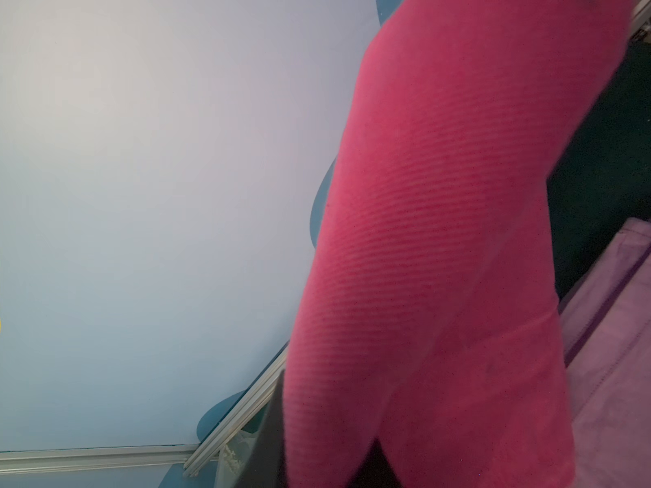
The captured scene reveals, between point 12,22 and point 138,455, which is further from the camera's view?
point 138,455

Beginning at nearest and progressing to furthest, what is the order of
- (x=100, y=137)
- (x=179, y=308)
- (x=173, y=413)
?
1. (x=100, y=137)
2. (x=179, y=308)
3. (x=173, y=413)

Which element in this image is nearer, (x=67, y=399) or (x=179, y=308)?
(x=179, y=308)

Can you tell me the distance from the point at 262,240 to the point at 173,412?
531 mm

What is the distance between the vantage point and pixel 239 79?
236 mm

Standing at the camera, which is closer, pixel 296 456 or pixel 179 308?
pixel 296 456

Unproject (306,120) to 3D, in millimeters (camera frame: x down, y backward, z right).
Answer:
(-118, -276, -20)

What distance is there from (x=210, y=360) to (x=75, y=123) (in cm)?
43.3

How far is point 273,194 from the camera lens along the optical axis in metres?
0.322

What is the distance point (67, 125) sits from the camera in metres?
0.216

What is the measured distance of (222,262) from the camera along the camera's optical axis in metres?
0.369

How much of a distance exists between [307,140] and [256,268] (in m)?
0.189

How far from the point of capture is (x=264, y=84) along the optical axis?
9.61 inches

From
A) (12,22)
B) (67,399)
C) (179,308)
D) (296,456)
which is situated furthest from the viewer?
(67,399)

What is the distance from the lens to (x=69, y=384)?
0.453m

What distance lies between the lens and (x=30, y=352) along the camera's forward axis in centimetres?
38.0

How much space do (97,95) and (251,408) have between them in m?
0.577

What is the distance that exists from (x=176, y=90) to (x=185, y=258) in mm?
195

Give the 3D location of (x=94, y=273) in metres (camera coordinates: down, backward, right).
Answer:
(0.035, -0.322, -0.293)

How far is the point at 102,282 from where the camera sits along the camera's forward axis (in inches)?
13.17

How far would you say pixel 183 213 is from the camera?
0.304 meters

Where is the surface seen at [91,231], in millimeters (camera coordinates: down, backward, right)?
(-13, -285, -264)

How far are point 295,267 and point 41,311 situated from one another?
0.346 meters
